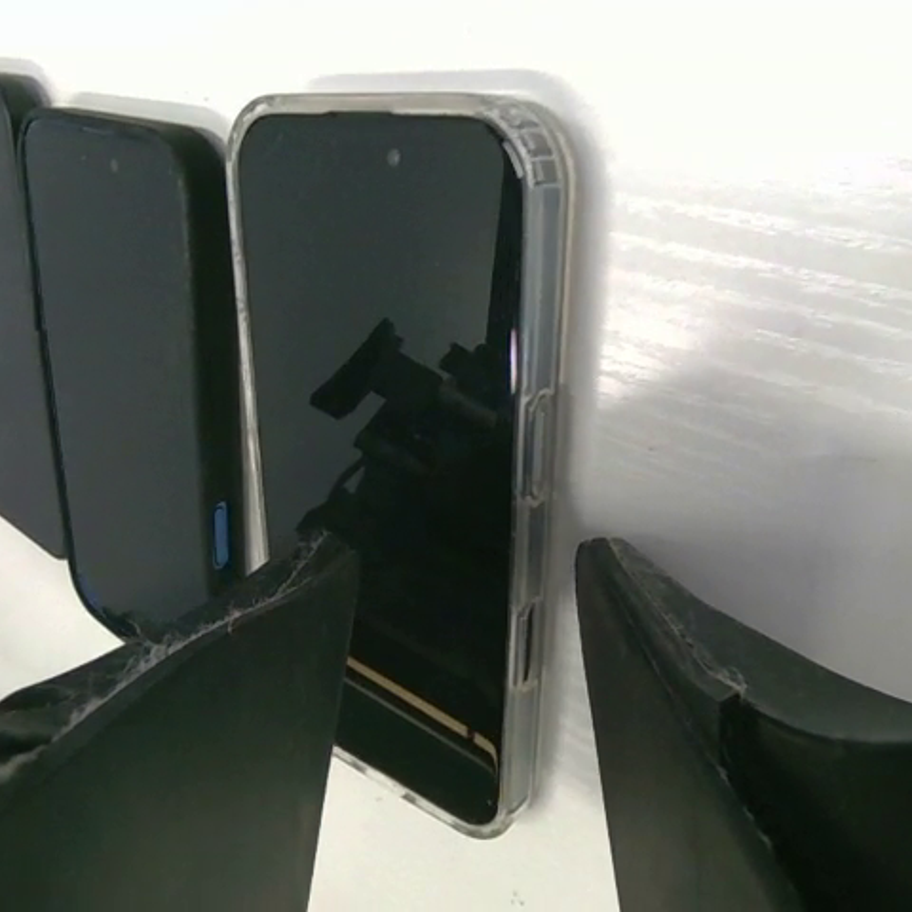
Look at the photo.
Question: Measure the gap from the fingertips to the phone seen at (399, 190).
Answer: 0.066 metres

